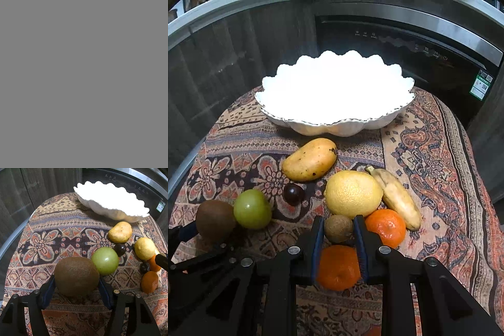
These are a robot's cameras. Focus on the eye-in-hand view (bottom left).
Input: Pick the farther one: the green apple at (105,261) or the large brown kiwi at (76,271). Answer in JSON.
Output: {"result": "green apple"}
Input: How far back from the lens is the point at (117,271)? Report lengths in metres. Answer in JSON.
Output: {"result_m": 0.151}
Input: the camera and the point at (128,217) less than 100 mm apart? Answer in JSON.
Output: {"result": false}
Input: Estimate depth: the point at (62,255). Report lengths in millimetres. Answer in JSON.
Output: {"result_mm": 158}
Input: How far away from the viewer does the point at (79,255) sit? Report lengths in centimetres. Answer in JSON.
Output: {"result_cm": 16.1}
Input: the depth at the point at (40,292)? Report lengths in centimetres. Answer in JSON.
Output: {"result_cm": 6.6}
